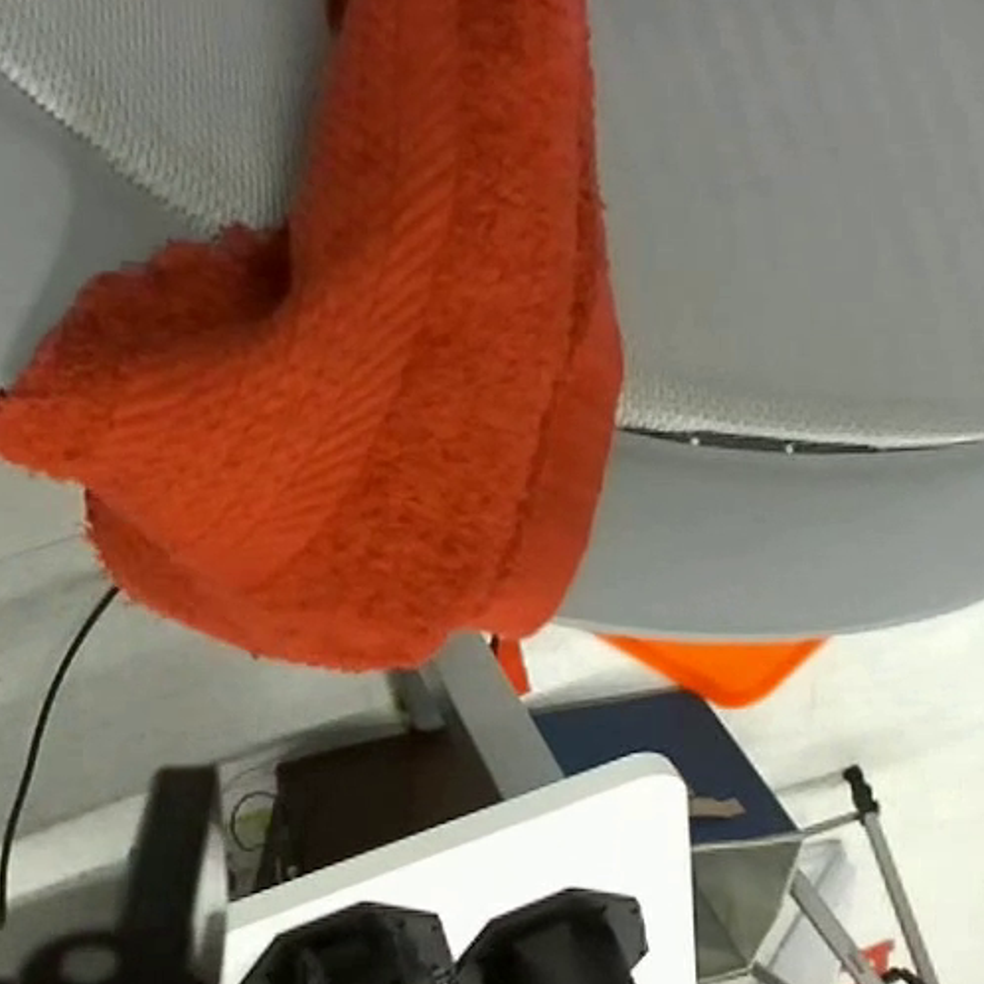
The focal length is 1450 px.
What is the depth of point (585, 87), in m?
0.302
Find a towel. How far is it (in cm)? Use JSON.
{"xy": [388, 390], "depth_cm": 27.5}
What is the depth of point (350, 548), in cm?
29.0
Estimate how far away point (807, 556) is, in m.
0.362
